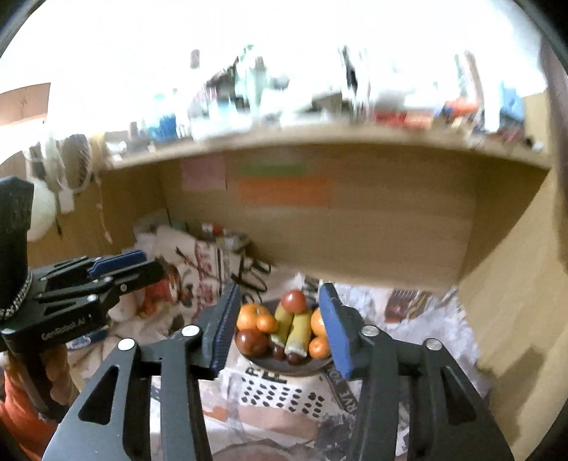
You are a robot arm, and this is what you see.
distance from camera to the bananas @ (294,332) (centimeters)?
Maybe 33.8 cm.
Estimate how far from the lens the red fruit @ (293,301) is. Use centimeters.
Maybe 37.0 cm.
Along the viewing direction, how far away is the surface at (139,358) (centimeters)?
6.0 cm, roughly.
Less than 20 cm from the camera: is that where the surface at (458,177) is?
no
